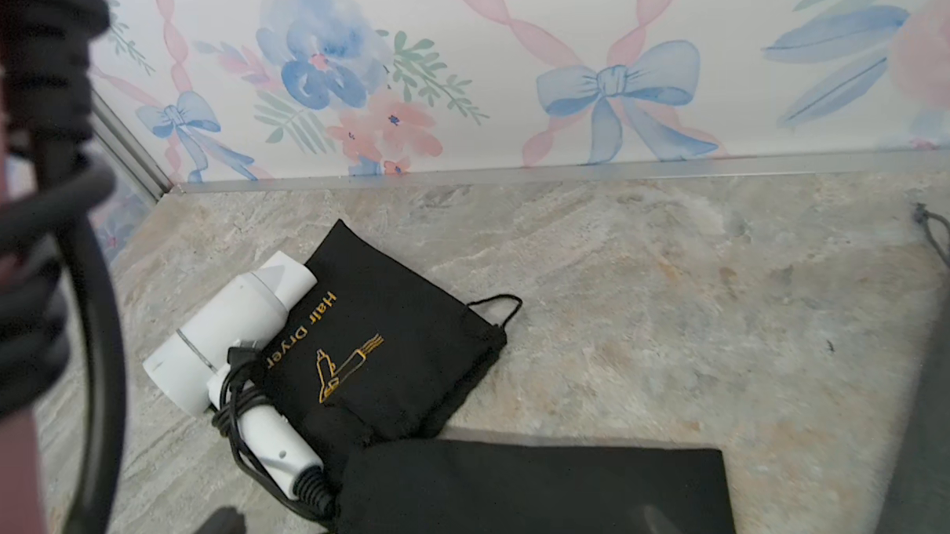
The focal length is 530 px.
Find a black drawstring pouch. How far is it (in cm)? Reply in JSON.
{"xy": [383, 354], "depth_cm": 47.9}
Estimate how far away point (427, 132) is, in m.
0.577
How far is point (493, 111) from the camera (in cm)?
52.4
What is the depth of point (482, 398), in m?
0.434
